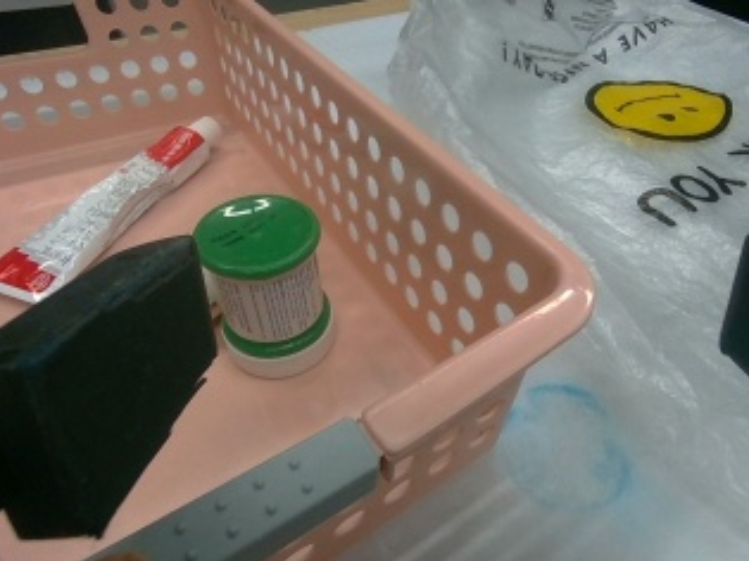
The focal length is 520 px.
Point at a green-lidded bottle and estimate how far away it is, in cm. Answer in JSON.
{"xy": [262, 286], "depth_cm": 16.0}
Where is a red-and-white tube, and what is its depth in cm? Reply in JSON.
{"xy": [105, 207], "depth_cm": 23.0}
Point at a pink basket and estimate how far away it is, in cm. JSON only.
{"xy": [479, 345], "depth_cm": 10.6}
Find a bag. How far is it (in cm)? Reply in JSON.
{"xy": [700, 179], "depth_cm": 30.4}
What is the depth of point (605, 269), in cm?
24.8
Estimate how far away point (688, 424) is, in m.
0.19
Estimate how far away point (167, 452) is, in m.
0.17
